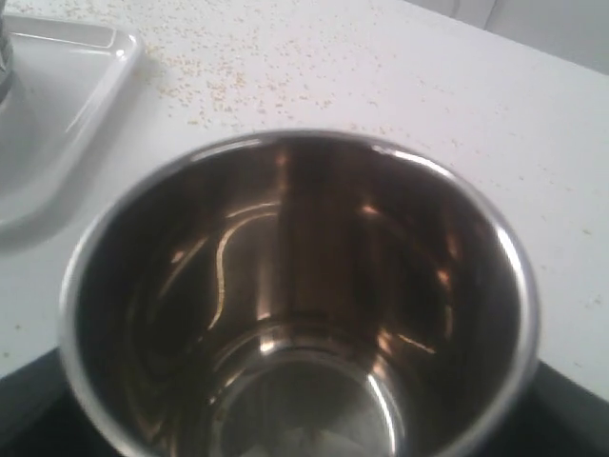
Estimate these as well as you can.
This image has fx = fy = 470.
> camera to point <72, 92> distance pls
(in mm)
294 mm
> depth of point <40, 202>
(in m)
0.221 m
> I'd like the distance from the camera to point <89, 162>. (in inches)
9.9 in
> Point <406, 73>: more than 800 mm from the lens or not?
no
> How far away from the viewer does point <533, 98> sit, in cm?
35.3 cm
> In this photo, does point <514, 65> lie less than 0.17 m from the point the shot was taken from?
no
